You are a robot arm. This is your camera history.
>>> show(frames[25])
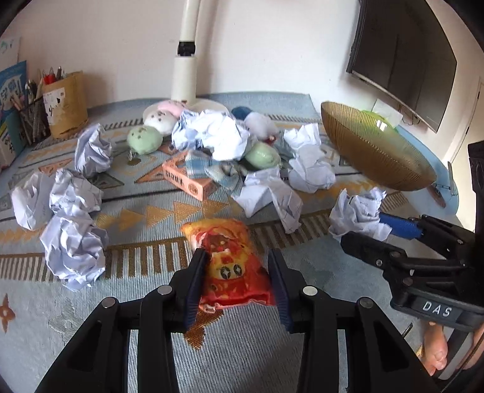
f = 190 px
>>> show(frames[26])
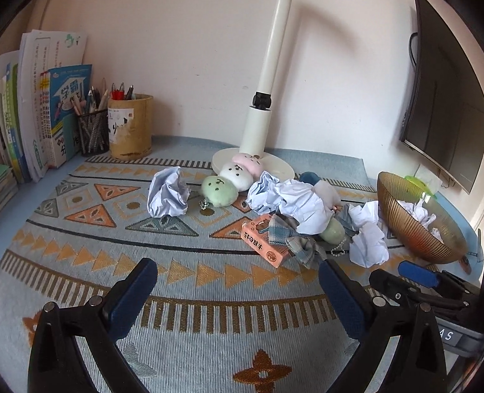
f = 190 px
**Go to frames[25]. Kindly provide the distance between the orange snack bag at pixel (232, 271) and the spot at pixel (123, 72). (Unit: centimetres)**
~43.9 cm

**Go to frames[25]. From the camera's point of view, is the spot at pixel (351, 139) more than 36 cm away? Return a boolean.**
false

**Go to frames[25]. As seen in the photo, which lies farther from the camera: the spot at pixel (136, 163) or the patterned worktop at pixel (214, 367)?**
the spot at pixel (136, 163)

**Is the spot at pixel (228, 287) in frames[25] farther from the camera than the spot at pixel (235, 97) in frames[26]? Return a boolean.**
false

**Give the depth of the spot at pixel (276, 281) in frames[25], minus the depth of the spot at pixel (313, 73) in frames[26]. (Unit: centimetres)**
-26.5 cm

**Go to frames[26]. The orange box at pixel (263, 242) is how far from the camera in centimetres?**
~19.2 cm

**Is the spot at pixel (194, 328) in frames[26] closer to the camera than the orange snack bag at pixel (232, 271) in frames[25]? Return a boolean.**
false

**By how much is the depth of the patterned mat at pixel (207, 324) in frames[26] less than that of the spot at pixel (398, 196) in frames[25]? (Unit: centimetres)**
14.0 cm

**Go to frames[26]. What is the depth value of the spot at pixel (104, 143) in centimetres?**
~33.6 cm

